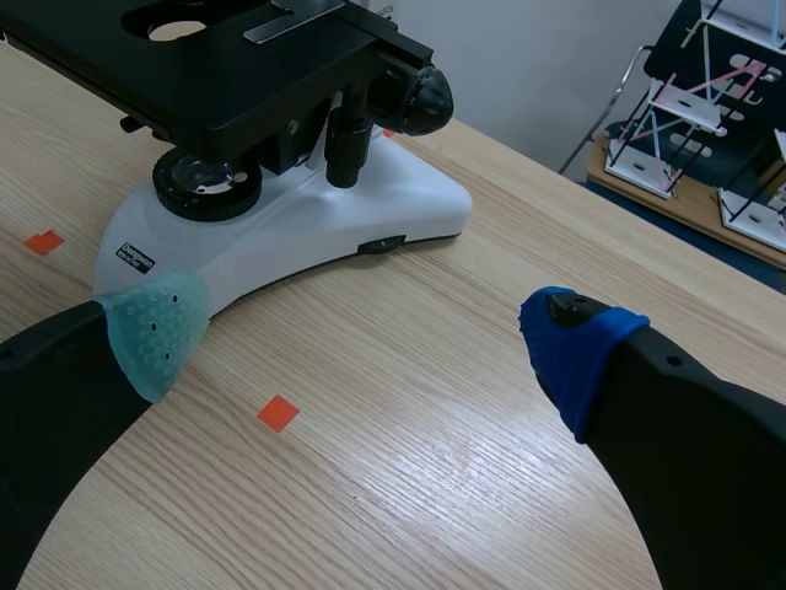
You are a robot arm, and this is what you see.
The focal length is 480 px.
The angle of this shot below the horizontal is 52 degrees.
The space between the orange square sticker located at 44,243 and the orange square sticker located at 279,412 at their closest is 7.7 in.
